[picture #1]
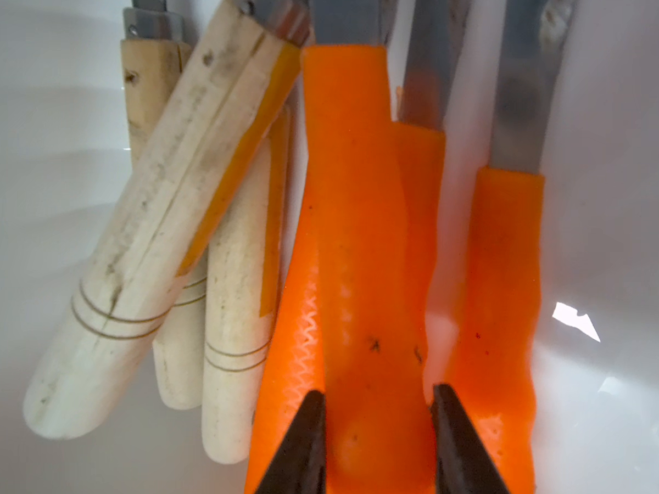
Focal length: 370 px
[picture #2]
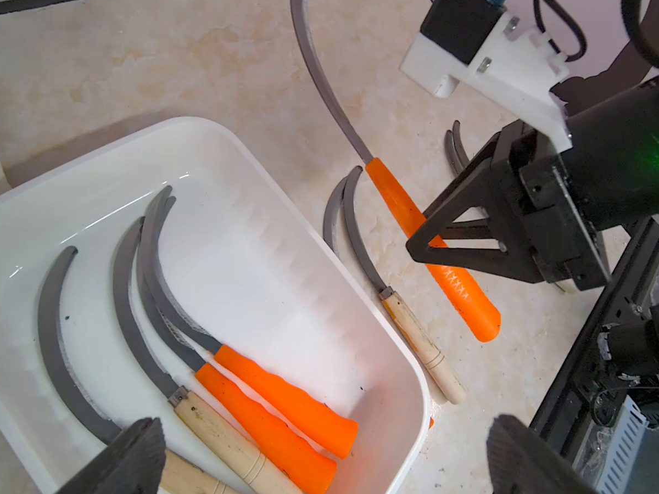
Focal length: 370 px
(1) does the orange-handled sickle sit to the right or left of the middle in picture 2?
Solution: right
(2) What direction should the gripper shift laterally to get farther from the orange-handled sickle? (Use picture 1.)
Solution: left
